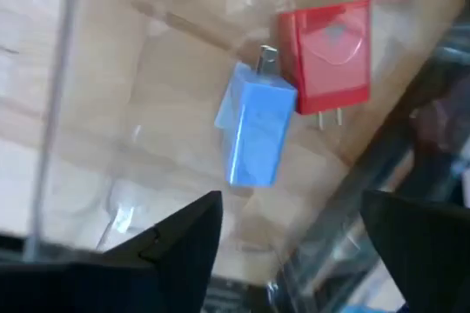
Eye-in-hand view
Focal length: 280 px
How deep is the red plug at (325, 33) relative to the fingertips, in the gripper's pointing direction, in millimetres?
Still 69 millimetres.
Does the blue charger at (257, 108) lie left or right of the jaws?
Left for the blue charger at (257, 108).
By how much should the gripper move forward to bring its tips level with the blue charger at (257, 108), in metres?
Something like 0.040 metres.
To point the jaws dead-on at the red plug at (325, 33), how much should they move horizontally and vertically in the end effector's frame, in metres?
It's 0.019 metres right and 0.064 metres up in the gripper's frame.
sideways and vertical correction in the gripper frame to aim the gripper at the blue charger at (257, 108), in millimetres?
Go 16 millimetres left and 29 millimetres up.
